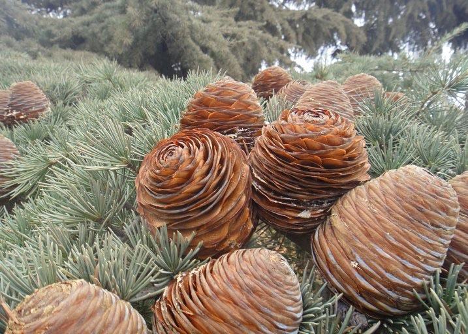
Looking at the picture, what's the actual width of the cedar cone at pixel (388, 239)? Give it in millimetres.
64
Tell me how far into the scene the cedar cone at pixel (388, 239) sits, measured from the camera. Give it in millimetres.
246
